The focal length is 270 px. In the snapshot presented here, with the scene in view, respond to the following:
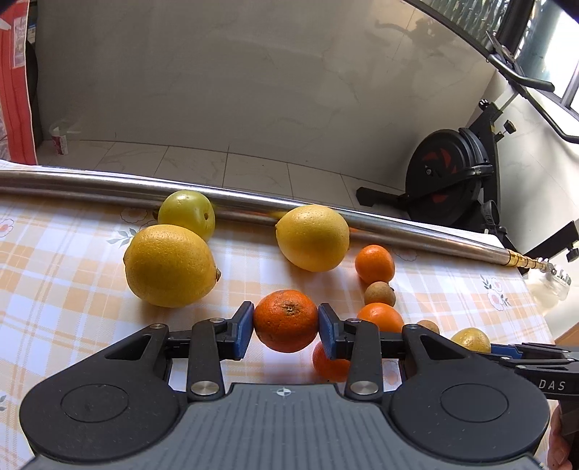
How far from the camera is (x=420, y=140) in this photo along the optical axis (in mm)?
1241

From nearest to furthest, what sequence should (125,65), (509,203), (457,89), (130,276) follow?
1. (130,276)
2. (125,65)
3. (509,203)
4. (457,89)

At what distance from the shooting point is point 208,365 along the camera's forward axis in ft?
0.235

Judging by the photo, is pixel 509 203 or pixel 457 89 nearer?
pixel 509 203

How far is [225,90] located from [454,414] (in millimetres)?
1227

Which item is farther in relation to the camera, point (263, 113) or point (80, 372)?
point (263, 113)

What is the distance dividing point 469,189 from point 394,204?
0.457 meters

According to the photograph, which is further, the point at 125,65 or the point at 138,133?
the point at 138,133

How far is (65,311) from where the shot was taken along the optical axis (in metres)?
0.145

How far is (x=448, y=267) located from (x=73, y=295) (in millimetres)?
401

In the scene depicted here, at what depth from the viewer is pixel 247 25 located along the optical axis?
800 mm

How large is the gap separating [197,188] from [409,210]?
4.005 ft

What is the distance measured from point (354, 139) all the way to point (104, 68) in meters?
1.251

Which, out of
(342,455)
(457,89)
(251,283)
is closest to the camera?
(342,455)

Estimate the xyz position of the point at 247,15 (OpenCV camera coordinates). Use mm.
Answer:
(-144, -893, 768)

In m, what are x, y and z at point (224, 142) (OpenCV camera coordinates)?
(-0.284, -0.481, 1.201)

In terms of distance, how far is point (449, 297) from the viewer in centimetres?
26.7

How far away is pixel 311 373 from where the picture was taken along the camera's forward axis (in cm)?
17.5

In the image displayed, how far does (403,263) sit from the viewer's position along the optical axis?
28.4 centimetres

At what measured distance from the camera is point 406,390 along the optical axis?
0.056 metres

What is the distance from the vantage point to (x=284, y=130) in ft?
3.894

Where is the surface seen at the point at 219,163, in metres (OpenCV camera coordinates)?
(-0.295, -0.368, 1.178)

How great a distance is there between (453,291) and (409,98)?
116.9cm
